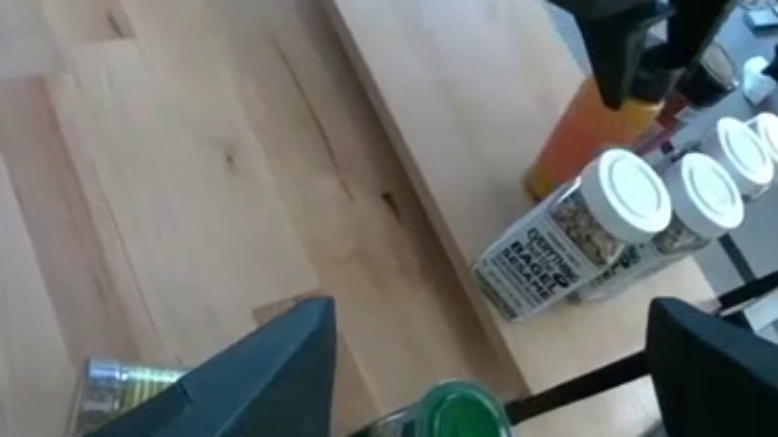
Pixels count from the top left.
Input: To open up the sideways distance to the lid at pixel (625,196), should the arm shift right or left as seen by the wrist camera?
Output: left
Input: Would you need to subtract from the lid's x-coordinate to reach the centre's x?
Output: yes
